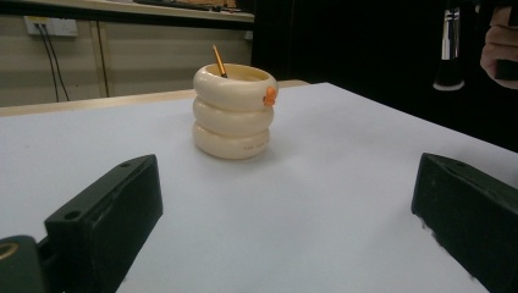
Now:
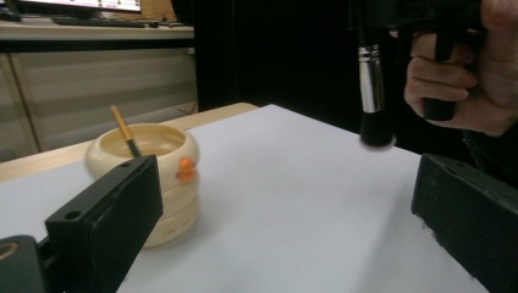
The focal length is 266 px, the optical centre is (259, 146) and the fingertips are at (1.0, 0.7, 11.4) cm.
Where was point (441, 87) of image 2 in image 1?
[512, 49]
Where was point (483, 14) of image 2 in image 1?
out of view
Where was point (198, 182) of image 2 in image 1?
[272, 116]
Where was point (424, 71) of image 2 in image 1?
[499, 37]
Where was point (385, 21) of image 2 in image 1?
out of view
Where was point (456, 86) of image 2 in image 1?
out of view
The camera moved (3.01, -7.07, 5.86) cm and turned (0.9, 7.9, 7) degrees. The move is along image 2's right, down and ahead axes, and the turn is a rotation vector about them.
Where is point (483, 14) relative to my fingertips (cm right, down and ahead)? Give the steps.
In image 1: out of view, so can't triangulate
Depth by eye ≈ 17.4 cm
Right of the camera ≈ 14.8 cm
Down from the camera ≈ -8.7 cm
Offset = (right, down, depth) - fingertips = (14.8, -8.7, 17.4) - (1.0, 0.7, 11.4) = (13.8, -9.4, 6.0) cm
Between the fingers? no
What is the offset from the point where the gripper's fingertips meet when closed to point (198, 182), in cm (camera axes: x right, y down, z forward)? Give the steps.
In image 1: (272, 116)
Lens distortion: small
Corrected for the turn = (272, 116) rotated by (-0.9, -7.9, -7) degrees = (232, 121)
Parallax in y = 121 - 182 = -61 px
Pixels from centre = 121 - 146 = -25 px
Depth = (focal length * move down - pixels from centre * move ahead) / parallax = (266 * (-7.07) - (-25) * 5.86) / (-61) = (-1880.62 - (-146.5)) / (-61) = -1734.12 / (-61) = 28.4 cm
Right of the camera = (x - centre x) * depth / focal length = (198 - 259) * 28.4 / 266 = -6.5 cm
Down from the camera = (y - centre y) * depth / focal length = (182 - 146) * 28.4 / 266 = 3.8 cm
Offset = (right, down, depth) - fingertips = (-6.5, 3.8, 28.4) - (1.0, 0.7, 11.4) = (-7.5, 3.1, 17.0) cm
Between the fingers? no
